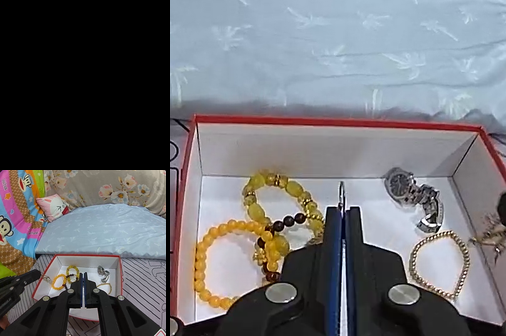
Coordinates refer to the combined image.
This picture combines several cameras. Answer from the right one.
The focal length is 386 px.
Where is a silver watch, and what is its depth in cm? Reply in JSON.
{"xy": [415, 195], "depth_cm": 30.8}
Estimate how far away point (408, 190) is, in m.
0.308
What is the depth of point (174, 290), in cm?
16.2
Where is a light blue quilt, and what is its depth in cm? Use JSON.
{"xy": [310, 4], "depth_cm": 45.1}
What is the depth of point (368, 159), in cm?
30.7
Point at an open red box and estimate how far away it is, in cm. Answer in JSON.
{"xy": [487, 152], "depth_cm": 29.8}
